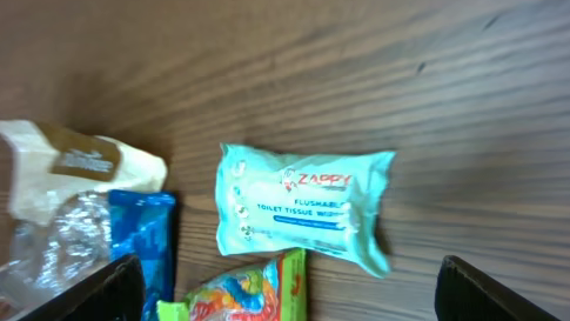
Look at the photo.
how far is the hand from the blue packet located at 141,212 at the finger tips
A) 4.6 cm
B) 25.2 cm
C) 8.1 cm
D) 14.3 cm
B

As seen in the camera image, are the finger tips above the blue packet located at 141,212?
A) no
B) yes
A

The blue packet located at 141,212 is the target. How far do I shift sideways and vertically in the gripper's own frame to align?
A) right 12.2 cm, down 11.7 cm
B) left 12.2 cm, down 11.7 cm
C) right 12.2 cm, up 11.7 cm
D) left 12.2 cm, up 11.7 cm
B

